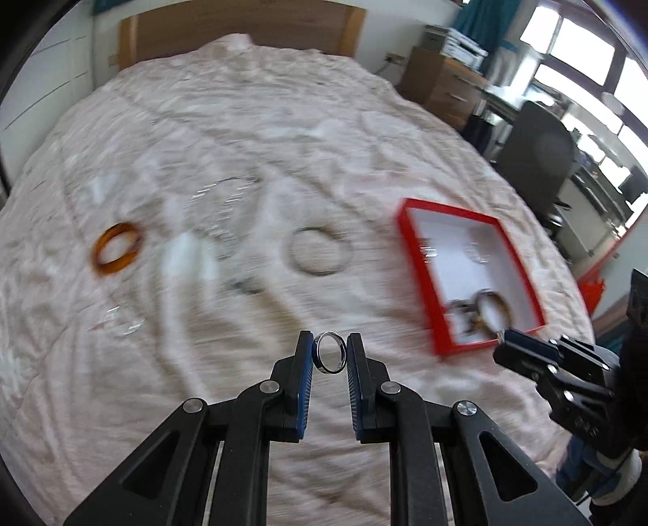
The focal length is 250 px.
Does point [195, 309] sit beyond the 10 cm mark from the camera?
Yes.
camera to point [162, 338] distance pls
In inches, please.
Approximately 7.0 in.
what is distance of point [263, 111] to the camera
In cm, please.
It's 47.4 cm away.
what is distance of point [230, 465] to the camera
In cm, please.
Point [230, 465] sits about 4.6 cm away.
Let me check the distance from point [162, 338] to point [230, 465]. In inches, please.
About 7.1 in, straight-line.
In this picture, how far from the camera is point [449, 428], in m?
I'd estimate 0.061 m.
